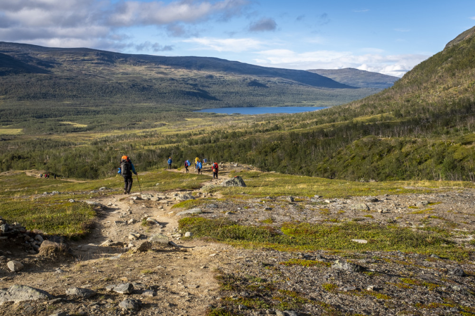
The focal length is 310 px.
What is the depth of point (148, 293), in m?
7.34
